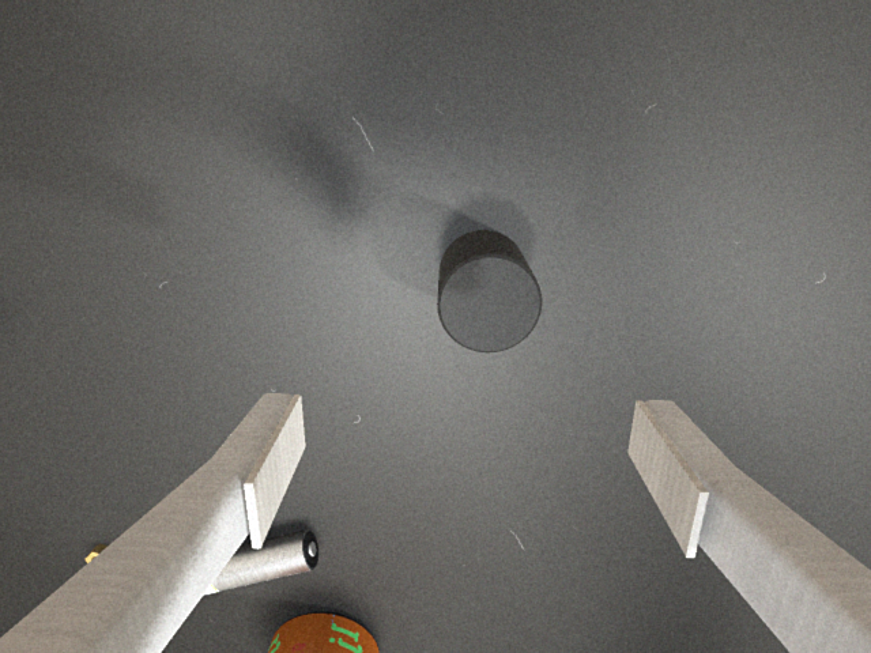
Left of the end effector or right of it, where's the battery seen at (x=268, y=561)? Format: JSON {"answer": "left"}
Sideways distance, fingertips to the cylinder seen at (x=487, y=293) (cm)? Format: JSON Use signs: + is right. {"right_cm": 1.0}
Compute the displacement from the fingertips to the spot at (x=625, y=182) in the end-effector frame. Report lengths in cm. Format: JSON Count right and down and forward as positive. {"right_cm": 7.0, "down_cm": -5.0, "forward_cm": 11.4}
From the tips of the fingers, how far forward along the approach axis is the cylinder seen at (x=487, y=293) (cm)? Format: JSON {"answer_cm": 6.9}
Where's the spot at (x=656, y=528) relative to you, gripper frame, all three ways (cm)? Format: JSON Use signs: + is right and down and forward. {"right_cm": 11.1, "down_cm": 13.4, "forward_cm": 11.7}
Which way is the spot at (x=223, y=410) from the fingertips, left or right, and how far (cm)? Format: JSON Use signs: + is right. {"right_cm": -11.7}
